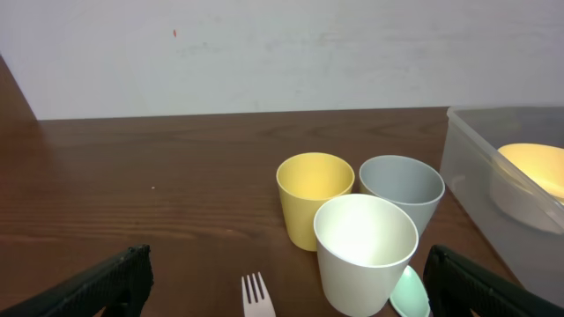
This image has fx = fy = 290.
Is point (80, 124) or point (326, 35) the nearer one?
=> It's point (326, 35).
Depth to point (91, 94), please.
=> Maybe 59.0 centimeters.
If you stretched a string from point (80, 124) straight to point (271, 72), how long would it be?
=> I get 42.0 centimeters.
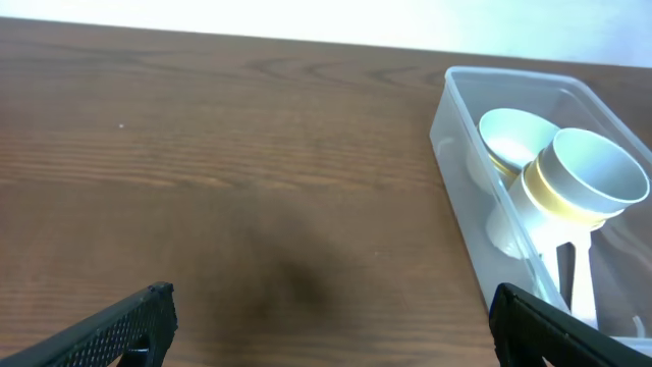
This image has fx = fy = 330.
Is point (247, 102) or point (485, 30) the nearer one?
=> It's point (247, 102).
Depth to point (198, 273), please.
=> Maybe 29.8 centimeters.
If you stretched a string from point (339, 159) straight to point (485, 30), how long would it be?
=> I get 40.8 centimeters.
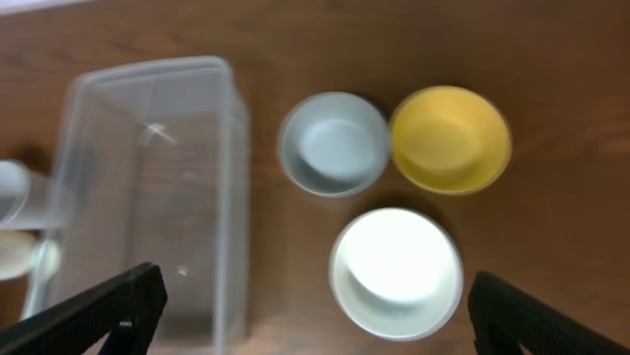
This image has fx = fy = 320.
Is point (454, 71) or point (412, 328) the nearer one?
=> It's point (412, 328).
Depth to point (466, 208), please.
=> Maybe 34.9 centimeters.
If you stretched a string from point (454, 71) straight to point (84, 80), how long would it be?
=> I get 43.0 centimeters.
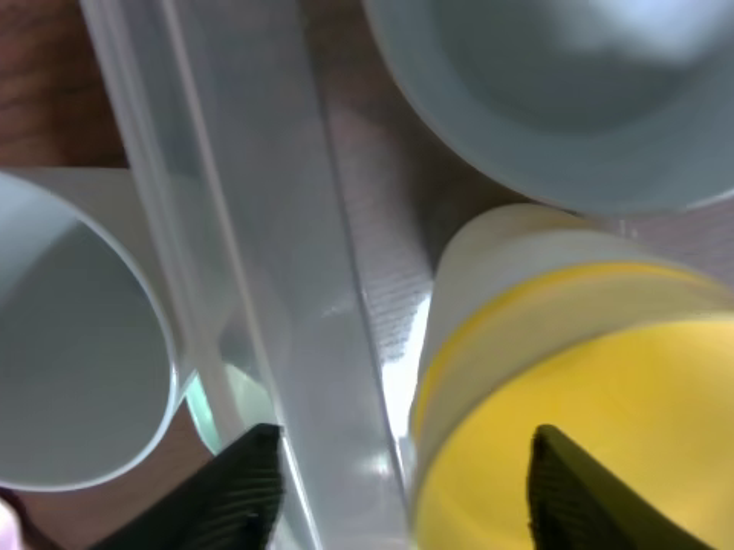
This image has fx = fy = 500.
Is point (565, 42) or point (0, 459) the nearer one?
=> It's point (0, 459).
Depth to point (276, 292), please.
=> Maybe 19.1 centimeters.
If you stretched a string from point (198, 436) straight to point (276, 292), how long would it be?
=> I get 7.6 centimeters.
